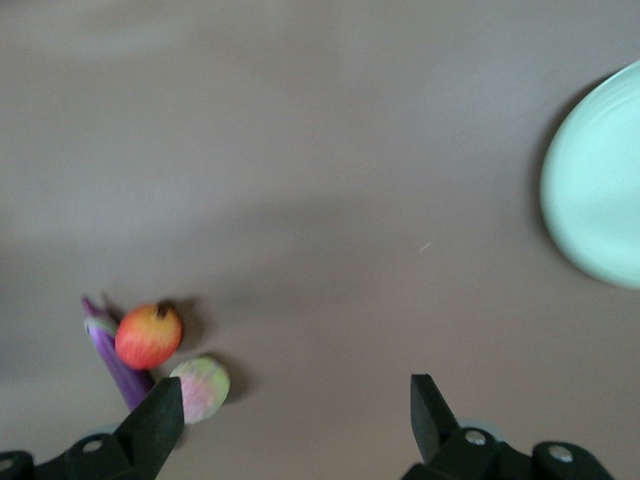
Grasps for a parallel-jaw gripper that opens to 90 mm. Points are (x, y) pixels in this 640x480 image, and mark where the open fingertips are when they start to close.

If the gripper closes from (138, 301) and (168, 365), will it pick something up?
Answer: Yes

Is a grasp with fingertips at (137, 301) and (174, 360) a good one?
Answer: Yes

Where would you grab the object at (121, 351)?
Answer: [[129, 305], [174, 361]]

